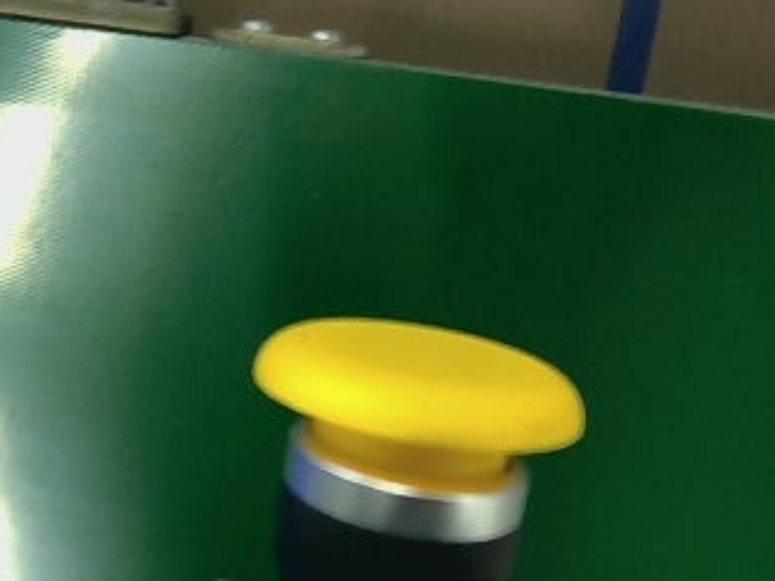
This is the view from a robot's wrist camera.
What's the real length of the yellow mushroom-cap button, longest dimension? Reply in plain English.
Looks like 42 mm.
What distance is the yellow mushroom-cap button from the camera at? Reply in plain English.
It's about 136 mm away.
